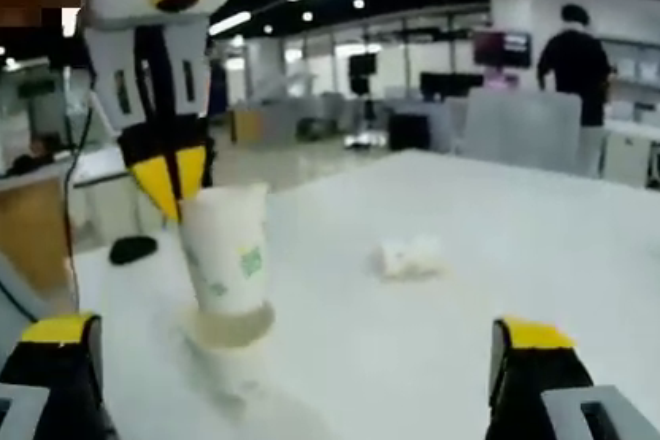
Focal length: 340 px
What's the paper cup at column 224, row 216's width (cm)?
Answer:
approx. 5 cm
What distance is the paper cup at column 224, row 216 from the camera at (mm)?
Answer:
approx. 200 mm
